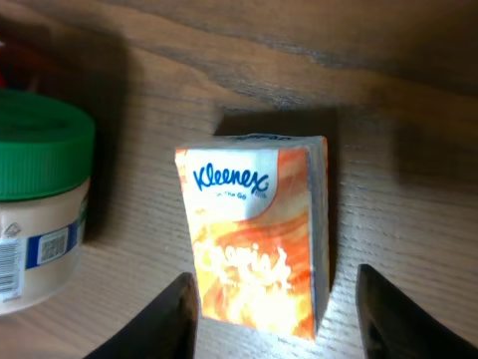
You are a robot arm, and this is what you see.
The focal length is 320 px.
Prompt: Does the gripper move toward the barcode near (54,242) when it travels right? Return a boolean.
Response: False

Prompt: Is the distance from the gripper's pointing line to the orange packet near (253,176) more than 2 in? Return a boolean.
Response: False

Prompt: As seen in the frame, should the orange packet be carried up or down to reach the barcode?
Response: down

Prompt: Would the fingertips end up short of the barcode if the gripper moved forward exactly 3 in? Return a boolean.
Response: False

